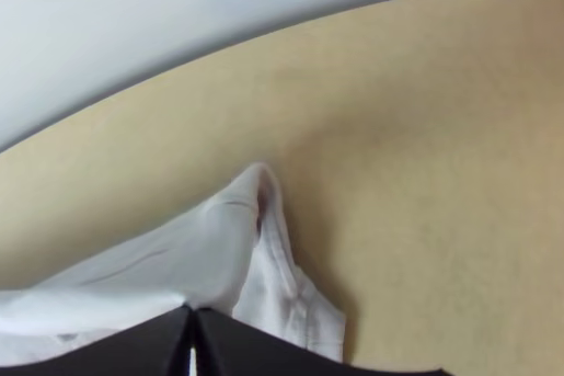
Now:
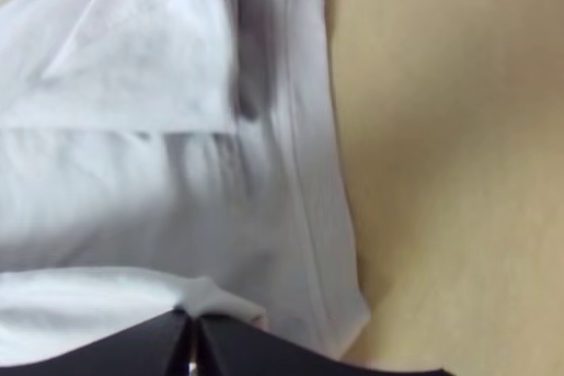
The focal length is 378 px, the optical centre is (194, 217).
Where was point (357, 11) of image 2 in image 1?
[372, 334]
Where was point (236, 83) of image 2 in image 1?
out of view
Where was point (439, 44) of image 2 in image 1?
[449, 352]
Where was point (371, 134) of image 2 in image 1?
out of view
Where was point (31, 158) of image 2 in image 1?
out of view
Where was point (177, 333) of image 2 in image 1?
on the gripper
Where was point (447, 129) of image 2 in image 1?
out of view
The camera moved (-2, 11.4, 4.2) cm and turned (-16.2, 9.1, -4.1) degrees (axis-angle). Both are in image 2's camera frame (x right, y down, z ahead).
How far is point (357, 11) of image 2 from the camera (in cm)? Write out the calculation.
Match in image 1: (372, 334)
Lens distortion: too large to triangulate
Depth ≈ 15.2 cm
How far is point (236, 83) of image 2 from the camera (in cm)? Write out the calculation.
Match in image 1: out of view, so can't triangulate
Depth ≈ 15.8 cm
